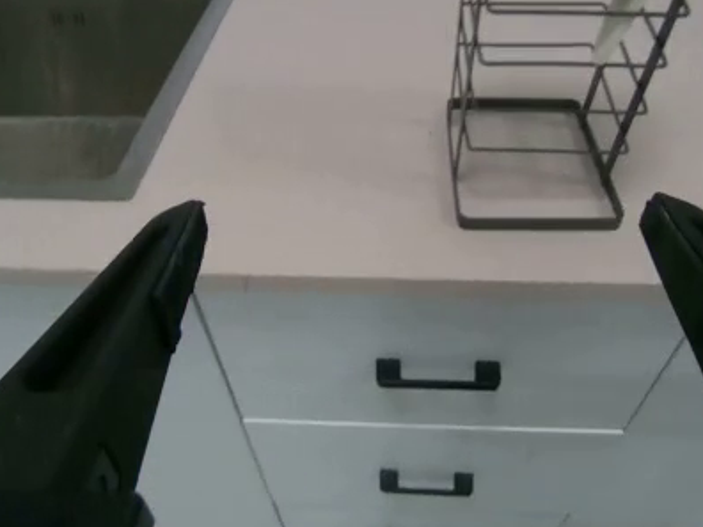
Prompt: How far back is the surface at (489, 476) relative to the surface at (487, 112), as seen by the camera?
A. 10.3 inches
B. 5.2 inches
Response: B. 5.2 inches

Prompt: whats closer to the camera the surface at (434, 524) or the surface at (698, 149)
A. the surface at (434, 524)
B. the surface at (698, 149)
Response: B. the surface at (698, 149)

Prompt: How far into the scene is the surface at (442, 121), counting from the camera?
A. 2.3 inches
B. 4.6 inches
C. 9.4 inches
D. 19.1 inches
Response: D. 19.1 inches

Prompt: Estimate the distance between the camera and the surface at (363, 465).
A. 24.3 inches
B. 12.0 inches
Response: A. 24.3 inches

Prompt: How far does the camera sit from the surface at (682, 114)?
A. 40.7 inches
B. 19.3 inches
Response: B. 19.3 inches

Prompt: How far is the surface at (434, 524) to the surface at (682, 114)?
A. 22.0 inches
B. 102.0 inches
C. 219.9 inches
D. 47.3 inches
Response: A. 22.0 inches

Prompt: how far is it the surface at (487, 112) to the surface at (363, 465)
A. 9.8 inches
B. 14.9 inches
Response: B. 14.9 inches

